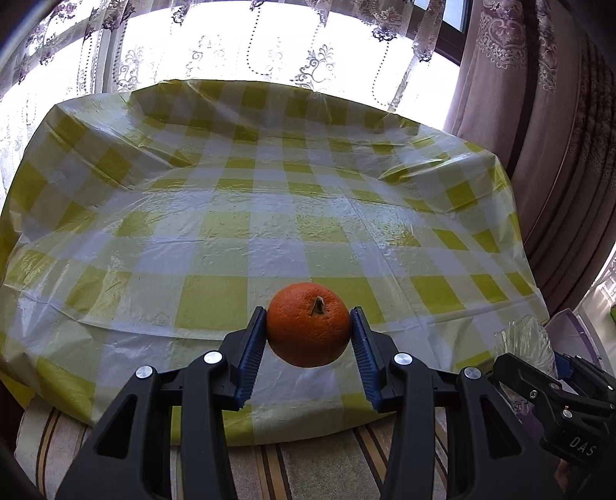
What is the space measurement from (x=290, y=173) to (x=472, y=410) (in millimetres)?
430

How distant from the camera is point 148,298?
0.160 meters

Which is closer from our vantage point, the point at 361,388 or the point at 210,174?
the point at 361,388

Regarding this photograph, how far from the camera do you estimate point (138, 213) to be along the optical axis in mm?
244

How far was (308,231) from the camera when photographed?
27.6cm

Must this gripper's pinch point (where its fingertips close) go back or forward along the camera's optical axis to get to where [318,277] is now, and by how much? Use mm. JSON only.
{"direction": "forward", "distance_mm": 88}

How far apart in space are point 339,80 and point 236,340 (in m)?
0.658

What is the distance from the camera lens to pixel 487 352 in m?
0.175

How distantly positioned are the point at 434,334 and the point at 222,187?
331 millimetres

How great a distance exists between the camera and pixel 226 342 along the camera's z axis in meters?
0.088

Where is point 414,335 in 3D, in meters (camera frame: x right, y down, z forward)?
(0.090, 0.070, 0.182)

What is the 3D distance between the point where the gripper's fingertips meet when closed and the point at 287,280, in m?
0.083

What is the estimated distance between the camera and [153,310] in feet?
0.503

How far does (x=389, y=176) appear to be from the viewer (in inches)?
19.43

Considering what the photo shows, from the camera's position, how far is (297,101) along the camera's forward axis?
51.1 centimetres

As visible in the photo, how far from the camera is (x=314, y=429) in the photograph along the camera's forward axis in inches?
4.73

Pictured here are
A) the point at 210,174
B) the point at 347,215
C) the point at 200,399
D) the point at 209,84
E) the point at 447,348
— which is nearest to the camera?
the point at 200,399

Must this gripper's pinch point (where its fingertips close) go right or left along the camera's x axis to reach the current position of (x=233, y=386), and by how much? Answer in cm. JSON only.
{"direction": "left", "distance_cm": 2.5}

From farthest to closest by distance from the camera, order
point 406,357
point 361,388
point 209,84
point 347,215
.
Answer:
point 209,84
point 347,215
point 361,388
point 406,357

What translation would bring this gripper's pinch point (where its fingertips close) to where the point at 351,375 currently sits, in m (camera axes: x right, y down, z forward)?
(0.029, 0.049, 0.018)

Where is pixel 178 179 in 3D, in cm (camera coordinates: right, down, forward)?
(-21.6, -12.4, 33.4)

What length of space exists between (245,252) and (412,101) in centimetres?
68.0

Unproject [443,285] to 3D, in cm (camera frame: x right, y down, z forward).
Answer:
(15.6, 3.5, 24.5)

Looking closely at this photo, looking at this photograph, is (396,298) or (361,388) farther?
(396,298)

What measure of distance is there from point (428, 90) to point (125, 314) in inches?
33.40

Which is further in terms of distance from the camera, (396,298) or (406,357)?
(396,298)

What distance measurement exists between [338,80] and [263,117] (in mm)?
232
